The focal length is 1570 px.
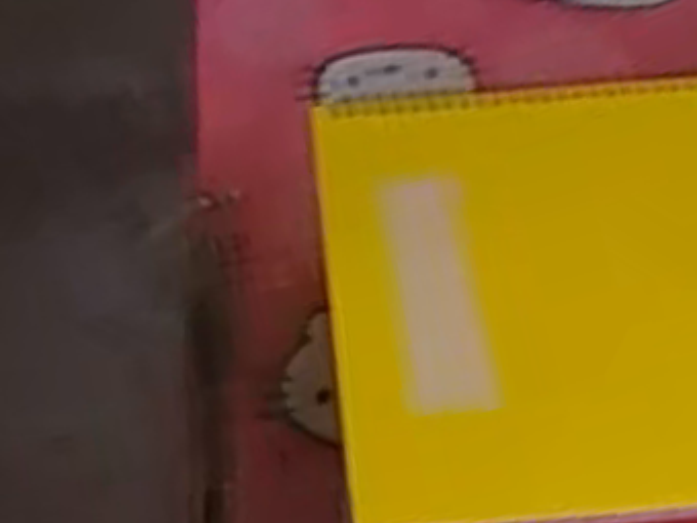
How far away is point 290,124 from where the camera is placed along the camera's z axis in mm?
752

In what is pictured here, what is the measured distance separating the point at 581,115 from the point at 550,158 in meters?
0.02

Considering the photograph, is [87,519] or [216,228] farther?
[87,519]

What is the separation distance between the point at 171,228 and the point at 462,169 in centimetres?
122.8

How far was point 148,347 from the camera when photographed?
179.5 centimetres

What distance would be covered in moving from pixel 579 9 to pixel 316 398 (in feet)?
0.93

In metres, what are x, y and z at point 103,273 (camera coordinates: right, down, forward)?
(-0.283, 0.014, 1.815)

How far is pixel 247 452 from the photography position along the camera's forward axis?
61.2 centimetres

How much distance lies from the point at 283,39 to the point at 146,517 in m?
1.11

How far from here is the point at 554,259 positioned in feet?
2.08

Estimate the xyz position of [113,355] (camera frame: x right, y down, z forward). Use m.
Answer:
(-0.270, 0.109, 1.806)

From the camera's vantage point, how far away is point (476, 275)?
639 millimetres

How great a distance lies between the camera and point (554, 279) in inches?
25.07

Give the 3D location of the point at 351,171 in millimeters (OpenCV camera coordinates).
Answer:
(1, -36, 623)

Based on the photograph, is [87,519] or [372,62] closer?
[372,62]

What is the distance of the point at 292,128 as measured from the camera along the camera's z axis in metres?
0.75

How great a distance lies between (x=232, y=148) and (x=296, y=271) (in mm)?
104

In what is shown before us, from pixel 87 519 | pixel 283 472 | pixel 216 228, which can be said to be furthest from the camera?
pixel 87 519

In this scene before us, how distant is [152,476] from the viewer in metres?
1.79

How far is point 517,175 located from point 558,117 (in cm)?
2.8

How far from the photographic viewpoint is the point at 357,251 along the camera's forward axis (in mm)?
625

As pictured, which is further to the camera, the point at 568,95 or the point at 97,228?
the point at 97,228

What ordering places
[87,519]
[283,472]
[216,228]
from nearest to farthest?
[283,472] → [216,228] → [87,519]
